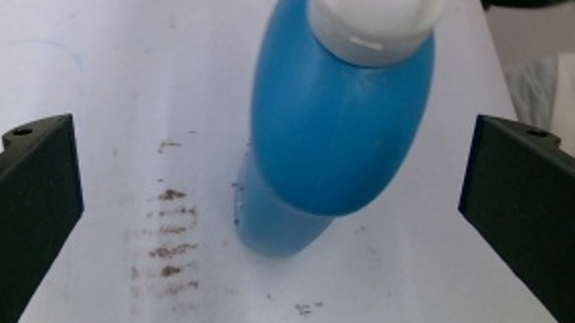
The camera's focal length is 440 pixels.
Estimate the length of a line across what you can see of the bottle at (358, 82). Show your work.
Real size ≈ 4.8 cm
Edges: (257, 64), (426, 94)
Size in the image = sqrt((426 - 257)^2 + (94 - 64)^2) = 172 px
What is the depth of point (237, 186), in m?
0.280
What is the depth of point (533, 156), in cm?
8.3
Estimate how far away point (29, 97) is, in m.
0.299
